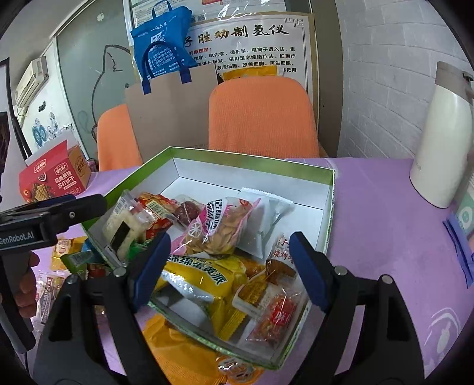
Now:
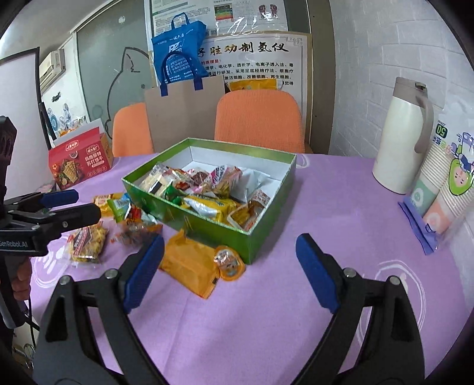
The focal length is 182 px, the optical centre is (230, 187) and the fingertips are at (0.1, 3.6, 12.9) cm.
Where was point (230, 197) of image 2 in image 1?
[234, 252]
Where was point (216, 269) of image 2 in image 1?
[220, 376]
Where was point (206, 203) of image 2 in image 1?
[194, 281]
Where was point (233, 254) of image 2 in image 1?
[246, 362]
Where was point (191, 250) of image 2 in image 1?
[178, 353]
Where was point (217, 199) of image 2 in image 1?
[213, 261]
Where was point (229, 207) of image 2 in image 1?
[235, 281]
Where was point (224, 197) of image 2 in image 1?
[225, 256]
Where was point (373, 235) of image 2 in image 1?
[427, 279]
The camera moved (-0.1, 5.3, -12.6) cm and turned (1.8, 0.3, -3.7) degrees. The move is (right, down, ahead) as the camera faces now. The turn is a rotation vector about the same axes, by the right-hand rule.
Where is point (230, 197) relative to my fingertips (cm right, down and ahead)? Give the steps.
In image 1: (234, 252)
Lens distortion: small
With the camera's turn undone = (234, 252) rotated by (-1.8, -0.3, 3.7) degrees = (229, 259)
Disparity in y = 259 - 197 = 62 px
Pixels from centre = 259 - 187 = 72 px
Depth = (focal length * move down - pixels from centre * move ahead) / disparity = (182 * 5.3 - 72 * (-12.6)) / 62 = (964.6 - (-907.2)) / 62 = 1871.8 / 62 = 30.2 cm
Right of the camera = (x - centre x) * depth / focal length = (230 - 230) * 30.2 / 182 = 0.0 cm
Down from the camera = (y - centre y) * depth / focal length = (197 - 187) * 30.2 / 182 = 1.7 cm
From the fingertips = (right, down, depth) - fingertips = (0.0, 1.7, 30.2) - (0.1, 3.6, 12.9) = (-0.1, -1.9, 17.3) cm
Between the fingers? no
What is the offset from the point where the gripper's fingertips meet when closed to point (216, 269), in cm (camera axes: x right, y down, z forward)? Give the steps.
In image 1: (220, 376)
Lens distortion: too large to triangulate
Depth by eye ~ 20.8 cm
Right of the camera ~ -1.8 cm
Down from the camera ~ 10.1 cm
From the fingertips = (right, down, depth) - fingertips = (-1.8, 10.1, 20.8) - (0.1, 3.6, 12.9) = (-1.9, 6.5, 7.9) cm
Between the fingers? no
